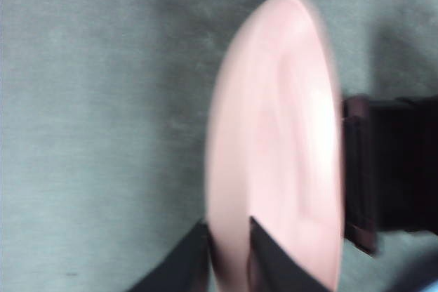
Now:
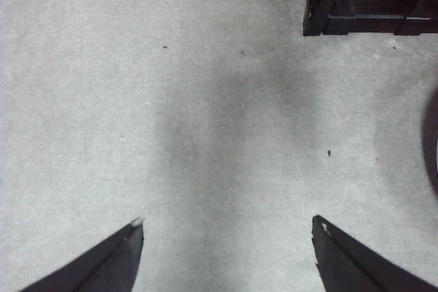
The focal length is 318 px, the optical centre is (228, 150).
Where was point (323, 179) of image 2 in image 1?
out of view
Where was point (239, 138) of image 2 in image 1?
out of view
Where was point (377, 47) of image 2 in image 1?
hidden
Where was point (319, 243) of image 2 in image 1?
on the gripper
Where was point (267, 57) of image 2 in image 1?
hidden
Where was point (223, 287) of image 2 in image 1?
out of view
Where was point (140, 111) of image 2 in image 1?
out of view
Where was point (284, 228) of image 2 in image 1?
out of view
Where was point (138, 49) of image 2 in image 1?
[35, 280]
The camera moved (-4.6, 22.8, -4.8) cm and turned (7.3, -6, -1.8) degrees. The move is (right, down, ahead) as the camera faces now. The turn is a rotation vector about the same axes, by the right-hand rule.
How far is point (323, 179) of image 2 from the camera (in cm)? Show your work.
Same point in image 1: out of view, so can't triangulate
Estimated depth ≈ 28.9 cm
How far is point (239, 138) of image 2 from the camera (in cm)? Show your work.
Same point in image 1: out of view, so can't triangulate
Estimated depth ≈ 29.2 cm
